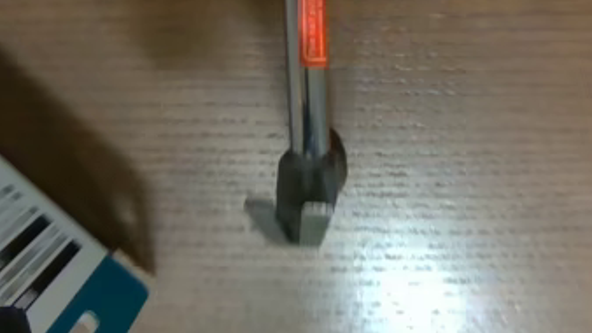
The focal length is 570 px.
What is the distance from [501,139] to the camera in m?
0.162

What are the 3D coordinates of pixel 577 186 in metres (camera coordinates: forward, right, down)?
(0.166, 0.086, 0.006)

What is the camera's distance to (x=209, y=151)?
170 millimetres

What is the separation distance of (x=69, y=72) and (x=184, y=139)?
0.036m

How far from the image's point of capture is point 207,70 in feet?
0.529

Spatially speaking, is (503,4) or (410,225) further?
(410,225)

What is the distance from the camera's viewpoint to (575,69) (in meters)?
0.153

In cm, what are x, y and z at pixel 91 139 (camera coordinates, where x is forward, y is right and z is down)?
(17.1, -5.8, -0.8)

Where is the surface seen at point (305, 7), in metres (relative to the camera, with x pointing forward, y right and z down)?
(0.127, 0.002, -0.036)

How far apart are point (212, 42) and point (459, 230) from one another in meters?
0.093

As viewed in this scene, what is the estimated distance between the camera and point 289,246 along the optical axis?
180 millimetres

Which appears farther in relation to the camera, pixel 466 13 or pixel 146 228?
pixel 146 228

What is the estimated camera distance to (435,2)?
149 millimetres

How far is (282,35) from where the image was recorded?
156 millimetres

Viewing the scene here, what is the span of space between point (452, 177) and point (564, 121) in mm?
37

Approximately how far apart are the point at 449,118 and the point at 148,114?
8.7 centimetres

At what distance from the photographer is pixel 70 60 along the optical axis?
6.42 inches

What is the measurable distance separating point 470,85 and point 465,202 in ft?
0.121

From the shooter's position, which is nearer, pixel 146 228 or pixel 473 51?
pixel 473 51

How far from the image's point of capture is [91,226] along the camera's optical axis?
0.182 metres
